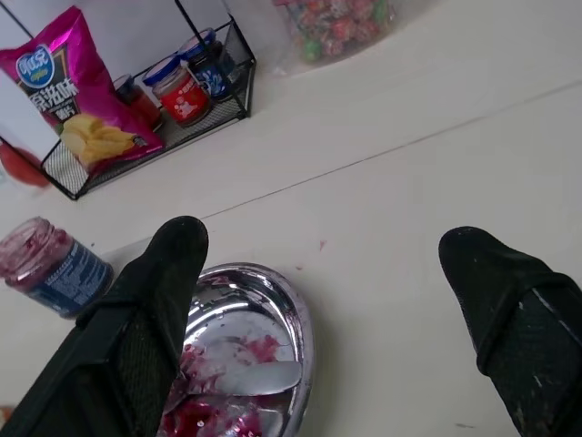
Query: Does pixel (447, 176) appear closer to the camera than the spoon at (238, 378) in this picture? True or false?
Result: false
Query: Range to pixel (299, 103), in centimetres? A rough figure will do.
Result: about 41 centimetres
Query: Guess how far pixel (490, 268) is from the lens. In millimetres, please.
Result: about 77 millimetres
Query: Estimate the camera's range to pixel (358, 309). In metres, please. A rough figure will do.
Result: about 0.20 metres
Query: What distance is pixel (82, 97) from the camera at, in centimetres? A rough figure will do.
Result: about 44 centimetres
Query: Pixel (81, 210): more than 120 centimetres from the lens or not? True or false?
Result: false
